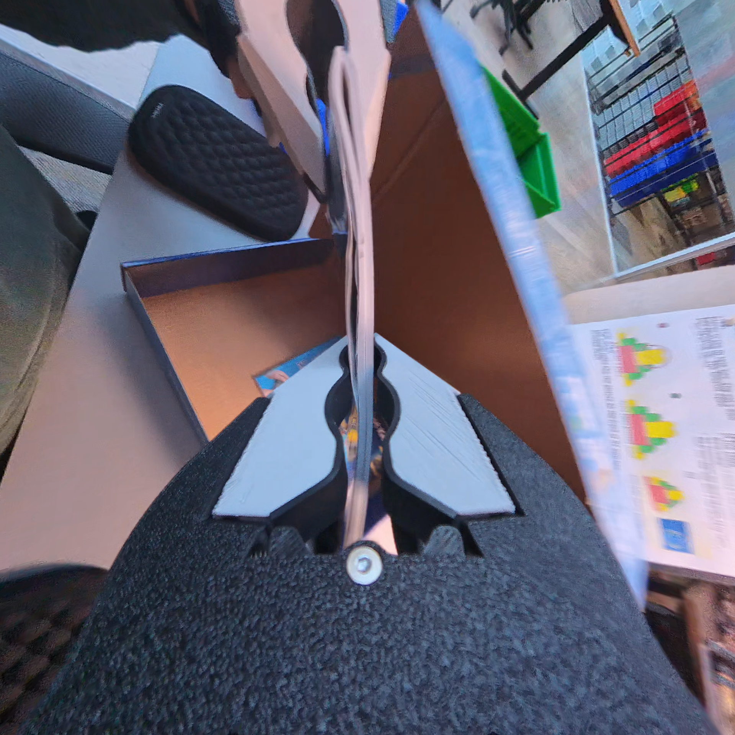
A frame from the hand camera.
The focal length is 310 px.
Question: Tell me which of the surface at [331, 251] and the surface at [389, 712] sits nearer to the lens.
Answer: The surface at [389, 712].

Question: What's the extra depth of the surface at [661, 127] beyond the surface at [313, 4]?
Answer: 351.0 cm.

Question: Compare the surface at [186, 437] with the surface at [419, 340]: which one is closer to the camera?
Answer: The surface at [186, 437].

